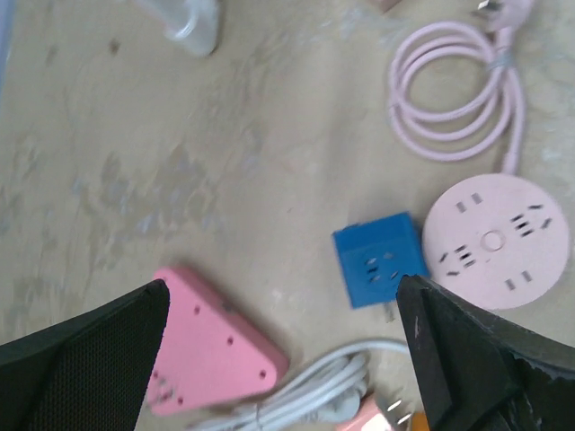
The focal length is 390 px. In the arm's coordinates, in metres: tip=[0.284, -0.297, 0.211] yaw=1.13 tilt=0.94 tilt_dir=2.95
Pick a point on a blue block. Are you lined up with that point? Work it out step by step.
Blue block: pixel (376, 246)
Where the gripper would land if it went straight down: (358, 264)
Error right in the image ≈ 0.014 m
Error up in the image ≈ 0.013 m
Image right, in the arm's axes = (cos(yaw), sin(yaw)) = (cos(1.13), sin(1.13)) = (0.427, 0.904)
Image up, in the arm's axes = (-sin(yaw), cos(yaw)) = (-0.904, 0.427)
Move = error right × image right + error up × image up = 0.014 × (0.427, 0.904) + 0.013 × (-0.904, 0.427) = (-0.006, 0.018) m
Goal = tip + move = (0.284, -0.297) + (-0.006, 0.018) = (0.278, -0.279) m
Length of the move = √((-0.006)² + 0.018²) = 0.019 m
Lined up (within 0.02 m)? 0.019 < 0.02, so yes
